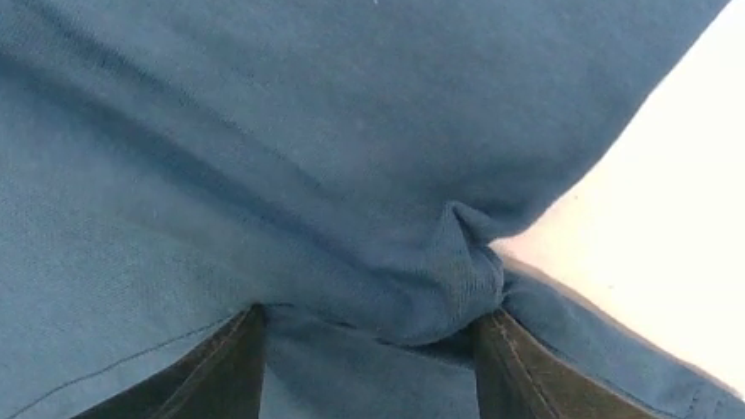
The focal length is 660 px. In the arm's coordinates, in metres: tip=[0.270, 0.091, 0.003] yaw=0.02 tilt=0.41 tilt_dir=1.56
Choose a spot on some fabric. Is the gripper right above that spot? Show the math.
Fabric: at (186, 73)
Where the gripper would land: (374, 321)
Error right in the picture: about -0.030 m
Error up in the picture: about 0.059 m
Picture right, in the arm's axes = (cos(yaw), sin(yaw)) = (cos(0.02), sin(0.02)) = (1.000, 0.020)
Picture up, in the arm's axes = (-sin(yaw), cos(yaw)) = (-0.020, 1.000)
Move = error right * picture right + error up * picture up = -0.030 * (1.000, 0.020) + 0.059 * (-0.020, 1.000) = (-0.031, 0.058) m
New position = tip + move = (0.270, 0.091) + (-0.031, 0.058) = (0.239, 0.149) m
Length of the move = sqrt((-0.031)^2 + 0.058^2) = 0.066 m
Lined up (within 0.02 m)? 0.066 >= 0.02, so no
